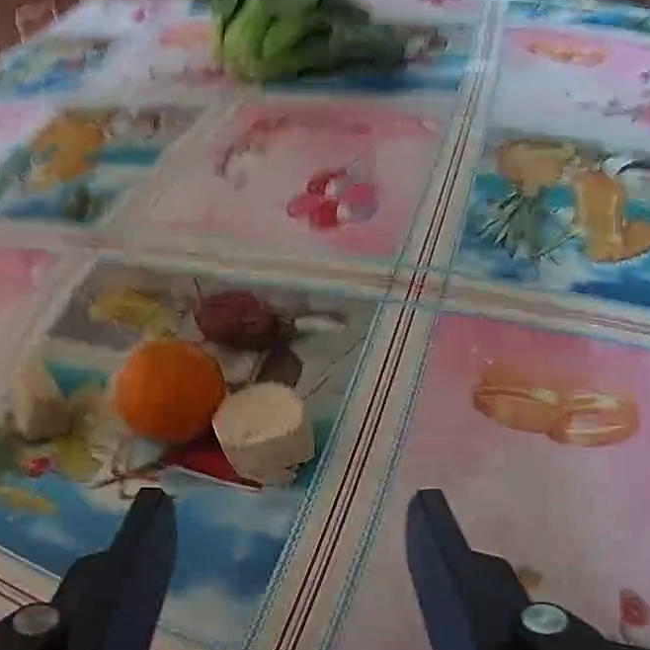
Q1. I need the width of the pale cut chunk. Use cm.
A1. 2.5 centimeters.

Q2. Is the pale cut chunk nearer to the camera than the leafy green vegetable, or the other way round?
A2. The pale cut chunk.

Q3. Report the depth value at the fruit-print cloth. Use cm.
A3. 17.6 centimeters.

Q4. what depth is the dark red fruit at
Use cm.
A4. 19.9 centimeters.

